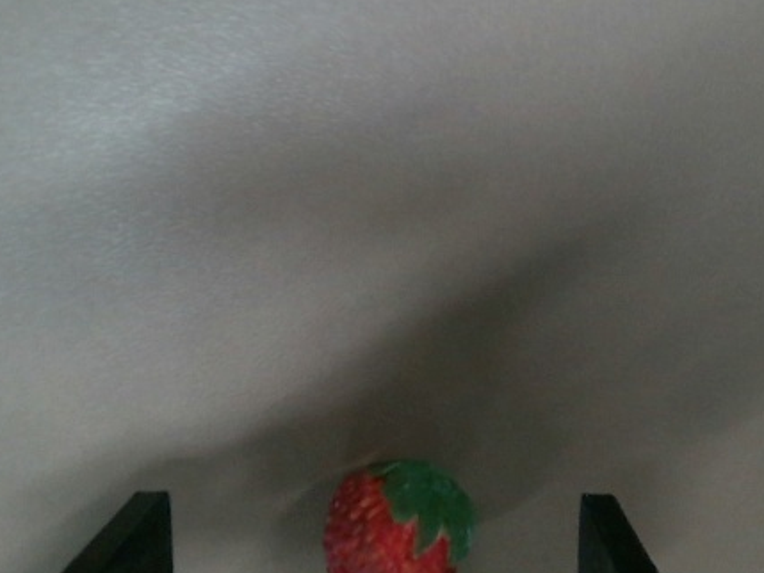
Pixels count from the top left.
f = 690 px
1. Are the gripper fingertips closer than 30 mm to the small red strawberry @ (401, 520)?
yes
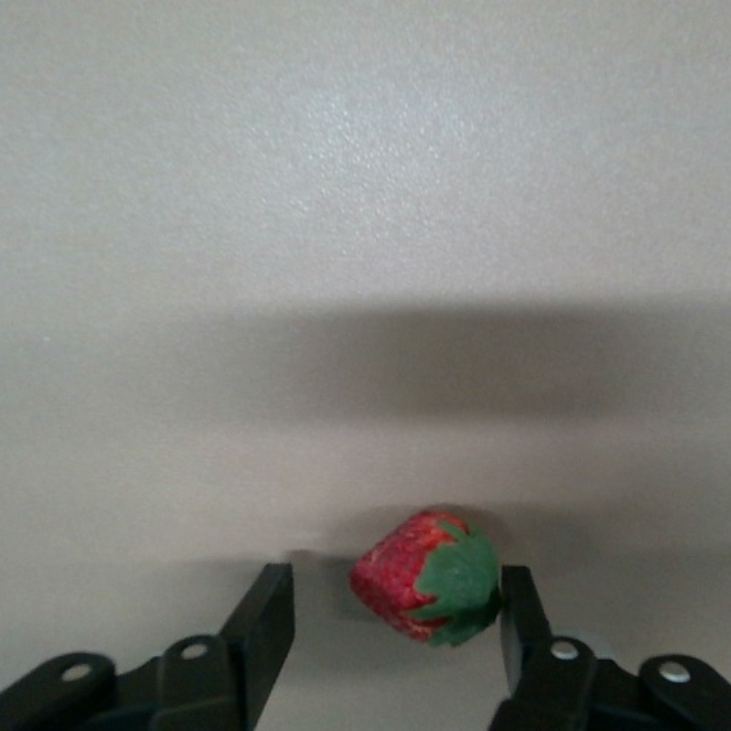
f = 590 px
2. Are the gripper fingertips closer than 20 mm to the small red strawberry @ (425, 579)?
no
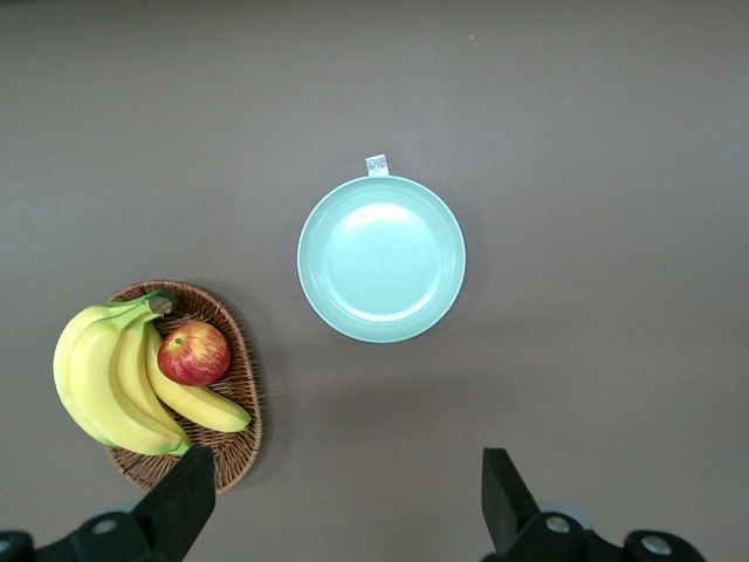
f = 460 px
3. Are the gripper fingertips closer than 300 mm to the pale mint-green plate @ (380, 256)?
no
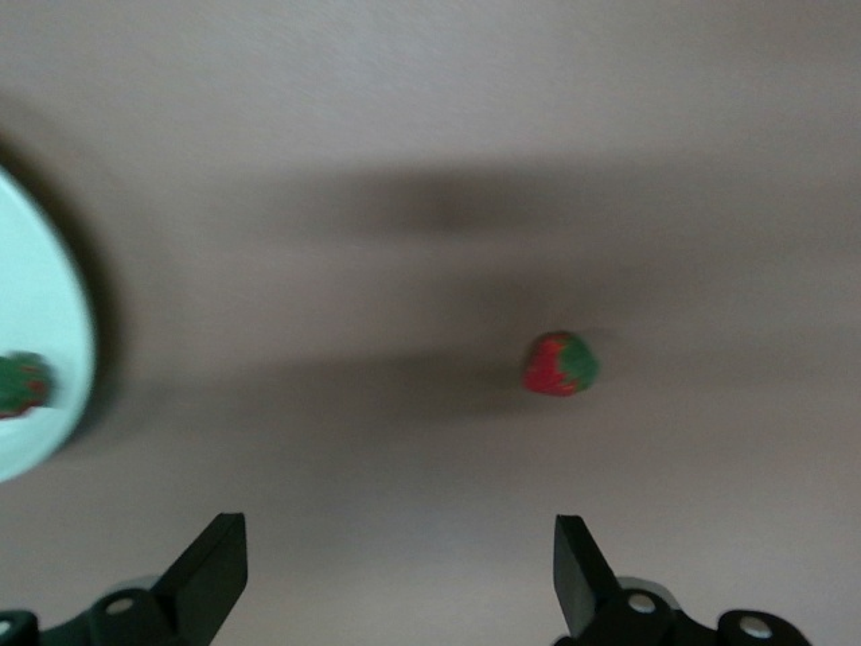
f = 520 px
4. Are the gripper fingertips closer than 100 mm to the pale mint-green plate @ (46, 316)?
no
